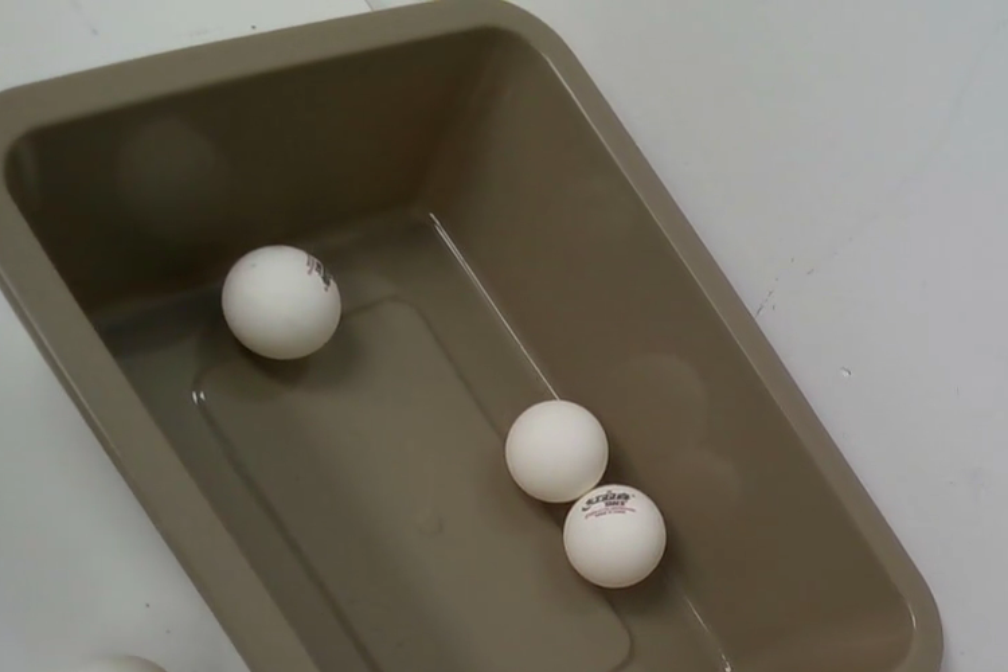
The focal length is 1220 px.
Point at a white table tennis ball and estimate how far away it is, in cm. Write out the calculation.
Position in the image: (278, 290)
Edges: (222, 303), (340, 303)
Size in pixels = 340 - 222 = 118 px
Real size ~ 4.0 cm
Distance from the camera = focal length * real size / size in pixels = 1220 * 4.0 / 118 = 41.4 cm
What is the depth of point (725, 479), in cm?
47.8
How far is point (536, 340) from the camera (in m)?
0.512
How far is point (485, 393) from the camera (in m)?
0.497
